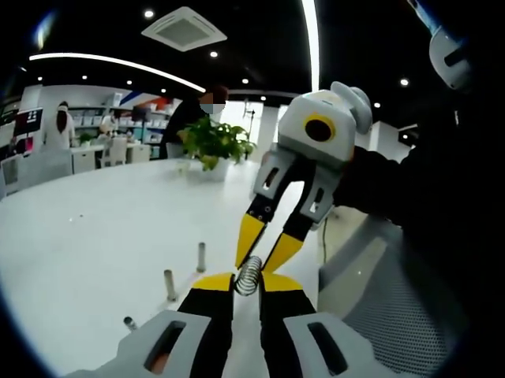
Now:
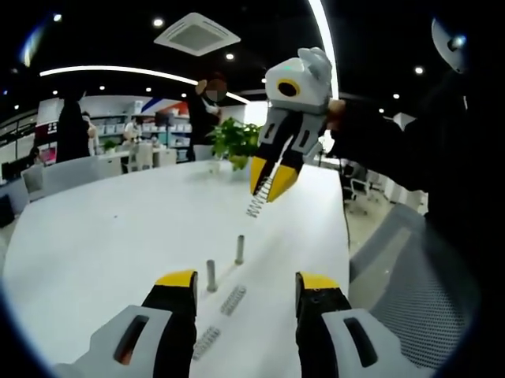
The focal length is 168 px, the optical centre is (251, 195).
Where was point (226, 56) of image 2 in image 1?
[210, 54]
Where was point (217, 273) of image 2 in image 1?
[176, 282]
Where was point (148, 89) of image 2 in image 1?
[129, 82]
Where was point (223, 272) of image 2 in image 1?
[184, 280]
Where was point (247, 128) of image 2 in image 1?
[220, 128]
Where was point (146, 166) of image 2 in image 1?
[119, 162]
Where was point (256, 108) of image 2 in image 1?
[232, 108]
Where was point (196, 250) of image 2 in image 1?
[158, 256]
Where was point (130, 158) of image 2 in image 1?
[104, 153]
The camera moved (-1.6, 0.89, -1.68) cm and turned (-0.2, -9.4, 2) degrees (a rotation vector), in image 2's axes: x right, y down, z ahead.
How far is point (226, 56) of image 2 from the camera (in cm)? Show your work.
Match in image 1: (210, 54)
Lens distortion: too large to triangulate
Depth by eye: about 262.2 cm
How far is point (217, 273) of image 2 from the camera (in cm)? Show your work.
Match in image 1: (176, 282)
Lens distortion: too large to triangulate
Depth by eye: about 25.8 cm
